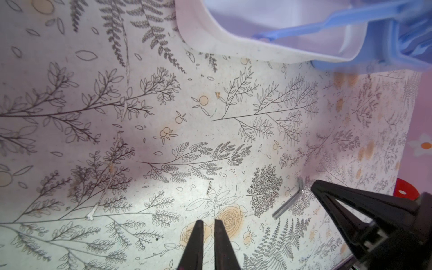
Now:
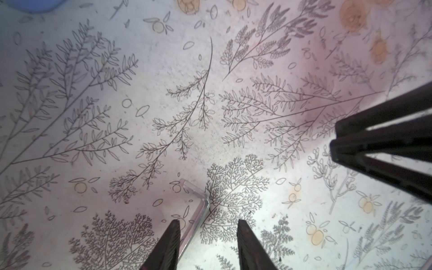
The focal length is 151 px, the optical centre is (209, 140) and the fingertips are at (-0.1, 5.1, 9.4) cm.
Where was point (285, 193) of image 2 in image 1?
[315, 207]
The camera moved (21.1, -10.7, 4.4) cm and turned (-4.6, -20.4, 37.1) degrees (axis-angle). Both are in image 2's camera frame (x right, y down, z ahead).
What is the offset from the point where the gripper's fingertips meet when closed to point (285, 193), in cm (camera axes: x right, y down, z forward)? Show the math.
Match in image 1: (315, 207)
Lens distortion: small
Corrected for the turn = (315, 207) rotated by (4.6, 20.4, -37.1) degrees = (452, 88)
Parallax in x = 452 - 285 = 167 px
Pixels from centre = 452 - 209 = 243 px
Depth = (focal length · move right - pixels from centre · move ahead) / parallax = (151 · 21.1 - 243 · 4.4) / 167 = (3186.1 - 1069.2) / 167 = 2116.9 / 167 = 12.7 cm
Right of the camera ≈ 6.4 cm
Down from the camera ≈ 4.2 cm
Offset = (right, down, depth) - fingertips = (6.4, 4.2, 12.7) - (-0.1, 5.1, 9.4) = (6.5, -0.9, 3.3) cm
Would closing now pinch that exact spot? no
